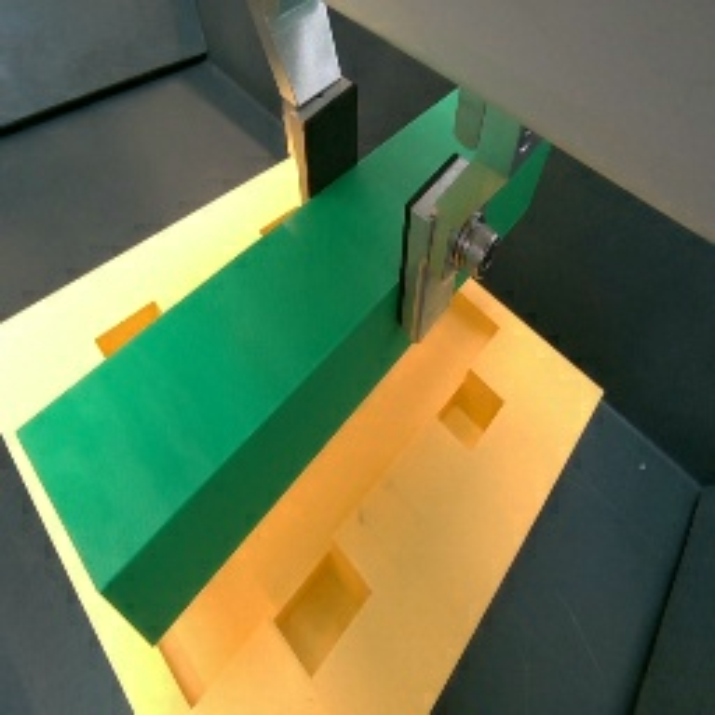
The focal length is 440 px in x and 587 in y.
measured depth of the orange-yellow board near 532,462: 20.6 centimeters
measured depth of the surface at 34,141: 37.4 centimeters
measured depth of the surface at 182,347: 10.8 centimeters
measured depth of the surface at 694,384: 26.4 centimeters
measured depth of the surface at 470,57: 6.3 centimeters
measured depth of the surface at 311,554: 18.4 centimeters
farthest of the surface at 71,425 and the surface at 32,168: The surface at 32,168
